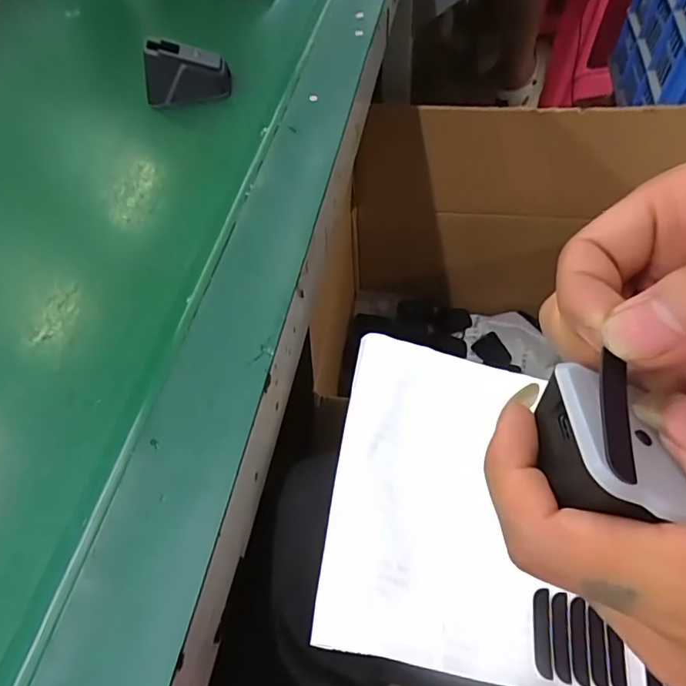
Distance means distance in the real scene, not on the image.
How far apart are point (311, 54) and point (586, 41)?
3.625 feet

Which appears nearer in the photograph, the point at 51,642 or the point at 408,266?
the point at 51,642

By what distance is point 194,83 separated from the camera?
41.1 cm

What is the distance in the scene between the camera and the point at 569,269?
15.3 cm

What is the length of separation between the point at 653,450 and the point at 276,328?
18.4 centimetres

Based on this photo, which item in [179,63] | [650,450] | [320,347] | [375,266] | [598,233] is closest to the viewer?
[650,450]

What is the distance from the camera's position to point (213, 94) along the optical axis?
417 mm

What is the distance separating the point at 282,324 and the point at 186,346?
0.055 metres

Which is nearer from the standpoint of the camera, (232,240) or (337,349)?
(232,240)

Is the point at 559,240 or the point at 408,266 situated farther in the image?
the point at 408,266

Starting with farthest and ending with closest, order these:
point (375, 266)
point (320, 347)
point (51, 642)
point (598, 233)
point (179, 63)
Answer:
point (375, 266), point (320, 347), point (179, 63), point (51, 642), point (598, 233)

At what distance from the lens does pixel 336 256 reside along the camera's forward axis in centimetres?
74.0

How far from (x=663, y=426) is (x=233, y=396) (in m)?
0.182

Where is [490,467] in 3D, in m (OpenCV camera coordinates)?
(0.042, 0.036, 0.142)

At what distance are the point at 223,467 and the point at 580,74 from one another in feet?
4.924

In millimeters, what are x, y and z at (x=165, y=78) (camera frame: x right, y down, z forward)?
(-146, -216, 406)

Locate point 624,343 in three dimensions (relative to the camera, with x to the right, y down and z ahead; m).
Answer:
(0.072, 0.000, 0.128)

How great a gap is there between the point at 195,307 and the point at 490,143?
0.536 meters

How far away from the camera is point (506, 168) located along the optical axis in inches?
27.73

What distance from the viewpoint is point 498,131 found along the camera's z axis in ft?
2.151

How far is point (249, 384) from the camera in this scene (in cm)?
25.2

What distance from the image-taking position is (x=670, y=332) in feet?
0.409

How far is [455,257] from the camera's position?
33.95 inches
